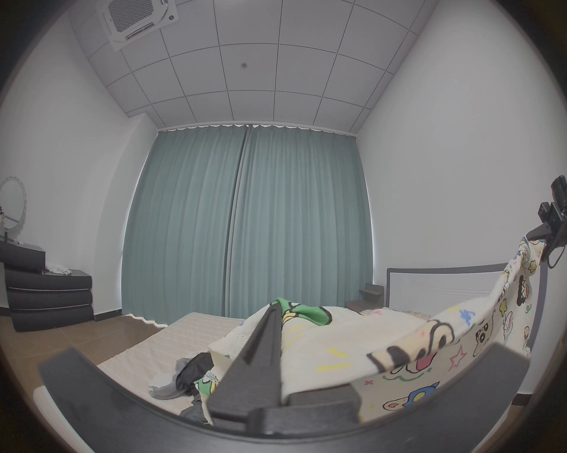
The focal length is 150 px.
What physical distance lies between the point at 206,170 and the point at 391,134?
229.4 cm

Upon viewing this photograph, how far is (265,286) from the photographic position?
1546 mm

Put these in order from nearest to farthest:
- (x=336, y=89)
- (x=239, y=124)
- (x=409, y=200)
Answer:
(x=409, y=200), (x=336, y=89), (x=239, y=124)

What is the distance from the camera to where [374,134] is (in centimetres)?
166.6

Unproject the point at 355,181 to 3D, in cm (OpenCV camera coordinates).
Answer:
(102.3, -62.4, 195.3)

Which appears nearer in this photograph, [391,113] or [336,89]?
[391,113]

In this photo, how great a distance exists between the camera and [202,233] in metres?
1.611

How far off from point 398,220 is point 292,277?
4.168ft

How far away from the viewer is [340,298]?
161.2 centimetres

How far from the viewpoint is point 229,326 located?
3.354 feet

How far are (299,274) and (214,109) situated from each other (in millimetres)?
2462

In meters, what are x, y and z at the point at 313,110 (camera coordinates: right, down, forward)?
(0.427, -1.607, 1.785)

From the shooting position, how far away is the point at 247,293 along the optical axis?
151.5cm

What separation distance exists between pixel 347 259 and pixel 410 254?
714mm

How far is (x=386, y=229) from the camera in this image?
152.5 cm

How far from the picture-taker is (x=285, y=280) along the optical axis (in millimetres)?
1577

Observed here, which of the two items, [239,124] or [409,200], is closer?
[409,200]

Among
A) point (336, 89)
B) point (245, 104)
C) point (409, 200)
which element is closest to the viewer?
point (409, 200)

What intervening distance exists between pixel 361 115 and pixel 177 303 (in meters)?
3.413

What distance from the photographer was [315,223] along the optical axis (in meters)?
1.748

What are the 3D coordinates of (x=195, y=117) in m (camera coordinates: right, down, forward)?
(-1.313, -1.659, 1.815)

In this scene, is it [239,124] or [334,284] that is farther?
[239,124]

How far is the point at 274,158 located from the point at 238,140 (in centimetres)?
60.7
